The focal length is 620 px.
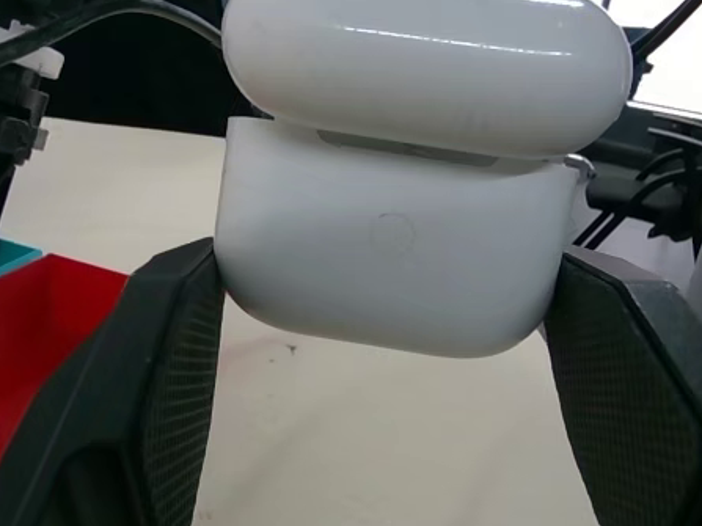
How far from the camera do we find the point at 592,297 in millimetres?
82

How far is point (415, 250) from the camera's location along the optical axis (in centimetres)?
8.5

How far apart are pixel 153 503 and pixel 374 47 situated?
56mm

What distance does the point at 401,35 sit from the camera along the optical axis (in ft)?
0.24

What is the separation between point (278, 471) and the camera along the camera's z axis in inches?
9.75

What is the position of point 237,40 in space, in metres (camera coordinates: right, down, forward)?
(-0.014, -0.028, 0.076)

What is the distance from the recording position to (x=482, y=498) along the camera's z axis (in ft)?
0.83

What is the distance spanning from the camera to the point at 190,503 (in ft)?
0.26

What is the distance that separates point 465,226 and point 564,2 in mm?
31

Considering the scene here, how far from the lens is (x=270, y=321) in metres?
0.09

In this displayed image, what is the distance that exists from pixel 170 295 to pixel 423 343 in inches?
1.42

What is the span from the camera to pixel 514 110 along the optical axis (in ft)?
0.25

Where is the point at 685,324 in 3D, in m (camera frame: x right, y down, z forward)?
(0.037, 0.007, 0.070)

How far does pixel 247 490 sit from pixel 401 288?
177 millimetres

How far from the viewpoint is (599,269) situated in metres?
0.08

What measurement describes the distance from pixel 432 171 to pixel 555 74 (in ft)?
0.07

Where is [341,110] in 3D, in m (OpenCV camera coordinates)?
(-0.001, -0.019, 0.078)
